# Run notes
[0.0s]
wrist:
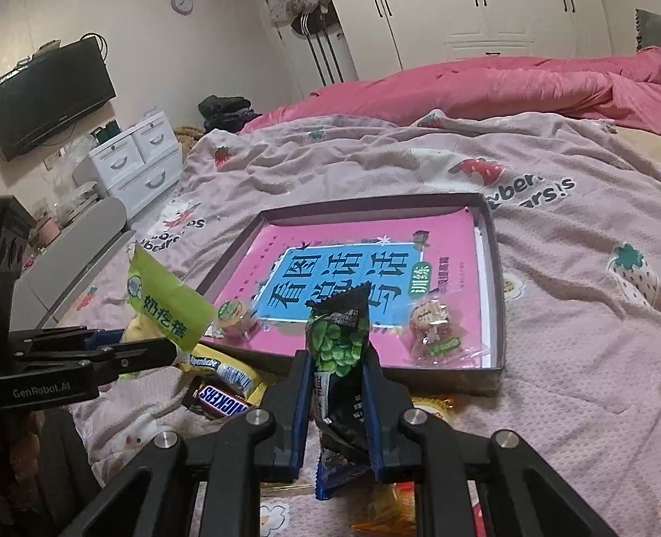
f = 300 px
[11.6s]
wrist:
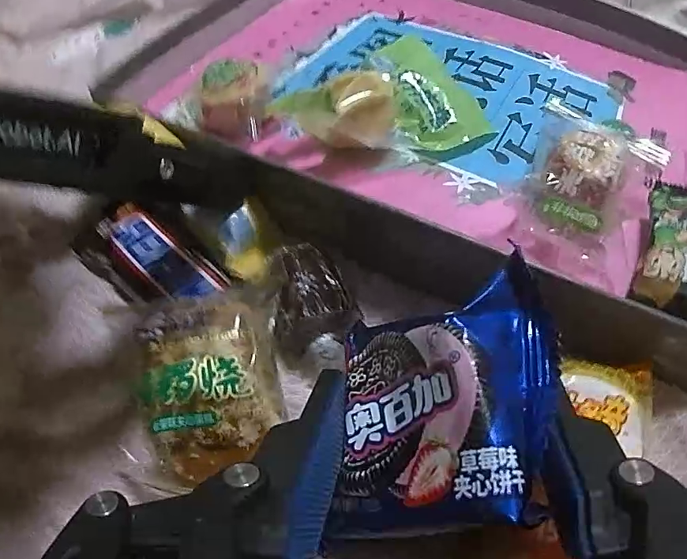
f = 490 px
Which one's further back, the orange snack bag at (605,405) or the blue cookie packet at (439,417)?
The orange snack bag lies farther out.
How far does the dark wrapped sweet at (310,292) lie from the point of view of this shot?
That's 0.149m.
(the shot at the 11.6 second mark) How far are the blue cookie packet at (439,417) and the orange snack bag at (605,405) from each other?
0.055m
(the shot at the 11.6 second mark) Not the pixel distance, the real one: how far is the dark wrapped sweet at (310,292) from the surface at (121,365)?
My estimate is 0.075m.
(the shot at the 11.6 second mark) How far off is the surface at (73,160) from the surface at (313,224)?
roughly 0.095m
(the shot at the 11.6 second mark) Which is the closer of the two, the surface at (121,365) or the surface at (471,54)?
Pretty sure it's the surface at (121,365).
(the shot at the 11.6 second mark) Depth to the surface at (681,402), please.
0.129m, roughly.
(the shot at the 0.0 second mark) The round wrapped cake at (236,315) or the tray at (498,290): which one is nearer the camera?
It's the tray.
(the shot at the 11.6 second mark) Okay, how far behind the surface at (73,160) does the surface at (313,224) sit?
Roughly 0.083m farther from the camera.
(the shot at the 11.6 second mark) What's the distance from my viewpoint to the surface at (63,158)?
Looks like 0.087m.
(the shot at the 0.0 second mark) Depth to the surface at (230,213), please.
0.505m, roughly.
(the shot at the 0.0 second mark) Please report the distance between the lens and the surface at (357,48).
It's 2.074m away.
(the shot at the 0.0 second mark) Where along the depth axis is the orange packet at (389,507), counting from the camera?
0.119m.
